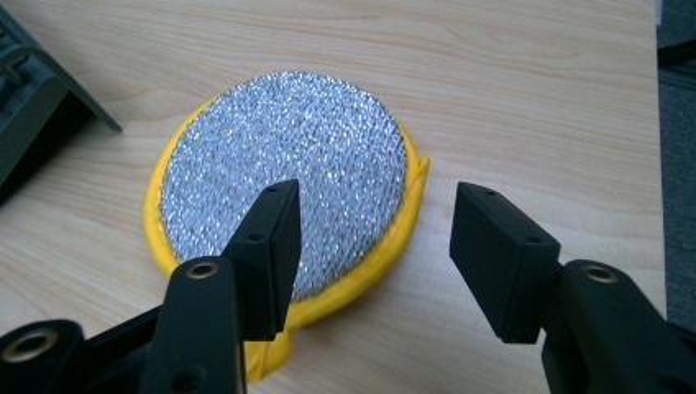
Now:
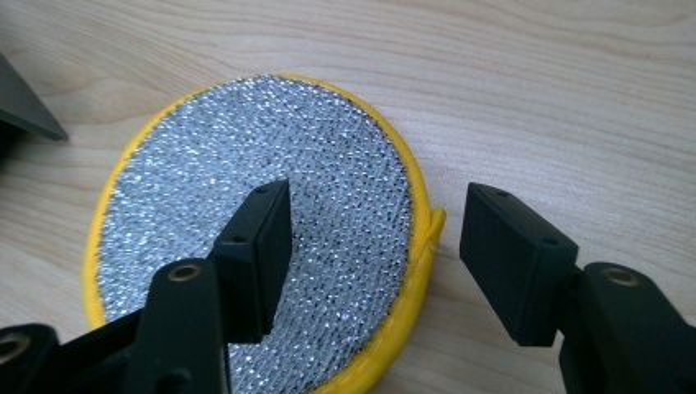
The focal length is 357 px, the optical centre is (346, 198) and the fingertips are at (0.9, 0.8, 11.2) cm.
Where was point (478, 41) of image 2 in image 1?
[444, 66]
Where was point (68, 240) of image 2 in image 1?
[115, 205]
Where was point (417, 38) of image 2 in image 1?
[400, 64]
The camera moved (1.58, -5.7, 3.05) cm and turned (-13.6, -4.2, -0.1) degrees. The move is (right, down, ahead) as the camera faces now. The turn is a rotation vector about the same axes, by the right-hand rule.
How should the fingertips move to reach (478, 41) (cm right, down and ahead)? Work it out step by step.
In image 1: (444, 66)
Lens distortion: small
Without the rotation = (444, 66) rotated by (13.6, 4.2, 0.1) degrees = (488, -47)
Disparity in y = -47 - 41 = -88 px
Pixels from centre = -47 - 198 = -245 px
Depth = (focal length * move down - pixels from centre * move ahead) / disparity = (357 * (-5.7) - (-245) * 3.05) / (-88) = (-2034.9 - (-747.25)) / (-88) = -1287.65 / (-88) = 14.6 cm
Right of the camera = (x - centre x) * depth / focal length = (478 - 346) * 14.6 / 357 = 5.4 cm
Down from the camera = (y - centre y) * depth / focal length = (41 - 198) * 14.6 / 357 = -6.4 cm
Offset = (right, down, depth) - fingertips = (5.4, -6.4, 14.6) - (0.9, 0.8, 11.2) = (4.5, -7.2, 3.4) cm
Between the fingers? no
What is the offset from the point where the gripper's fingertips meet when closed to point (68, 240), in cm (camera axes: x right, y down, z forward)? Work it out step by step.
In image 1: (115, 205)
Lens distortion: small
Without the rotation = (115, 205) rotated by (13.6, 4.2, 0.1) degrees = (146, 120)
Disparity in y = 120 - 240 = -120 px
Pixels from centre = 120 - 198 = -78 px
Depth = (focal length * move down - pixels from centre * move ahead) / disparity = (357 * (-5.7) - (-78) * 3.05) / (-120) = (-2034.9 - (-237.9)) / (-120) = -1797 / (-120) = 15.0 cm
Right of the camera = (x - centre x) * depth / focal length = (68 - 346) * 15.0 / 357 = -11.7 cm
Down from the camera = (y - centre y) * depth / focal length = (240 - 198) * 15.0 / 357 = 1.8 cm
Offset = (right, down, depth) - fingertips = (-11.7, 1.8, 15.0) - (0.9, 0.8, 11.2) = (-12.6, 1.0, 3.8) cm
Between the fingers? no
